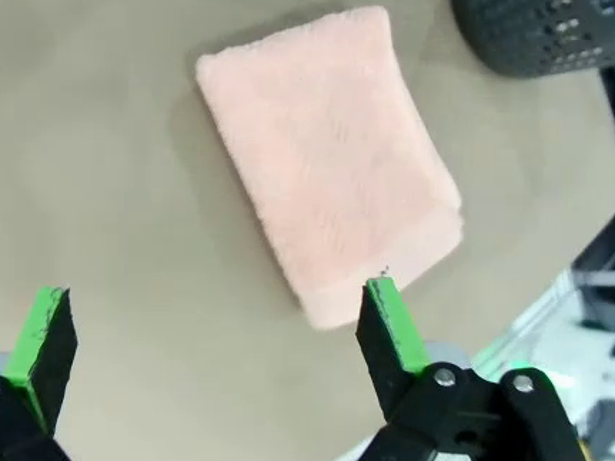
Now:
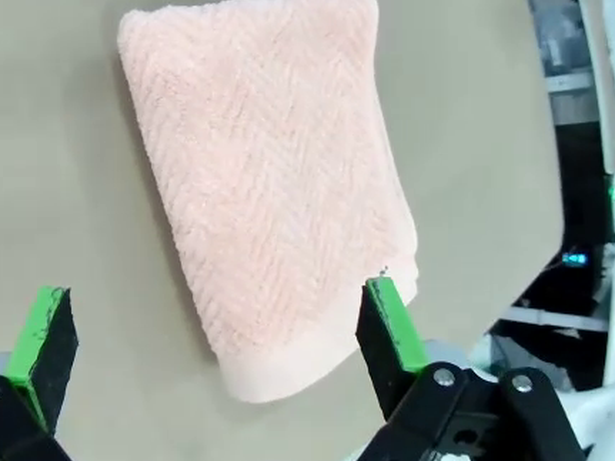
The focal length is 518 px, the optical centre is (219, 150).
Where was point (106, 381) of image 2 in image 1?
[218, 324]
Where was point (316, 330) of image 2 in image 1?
[370, 269]
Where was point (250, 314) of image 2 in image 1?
[316, 258]
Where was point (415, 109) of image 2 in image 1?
[451, 90]
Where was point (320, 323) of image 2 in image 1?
[373, 263]
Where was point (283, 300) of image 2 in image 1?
[340, 246]
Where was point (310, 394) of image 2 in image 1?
hidden
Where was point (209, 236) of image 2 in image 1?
[278, 204]
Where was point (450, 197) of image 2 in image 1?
[497, 161]
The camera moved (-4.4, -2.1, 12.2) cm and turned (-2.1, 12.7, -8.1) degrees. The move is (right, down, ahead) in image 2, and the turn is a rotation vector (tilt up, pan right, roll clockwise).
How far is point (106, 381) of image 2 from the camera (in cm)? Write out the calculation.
Match in image 1: (218, 324)
Lens distortion: too large to triangulate
Estimated depth ~ 30.5 cm
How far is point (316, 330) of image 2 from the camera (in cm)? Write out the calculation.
Match in image 1: (370, 269)
Lens distortion: too large to triangulate
Estimated depth ~ 32.0 cm
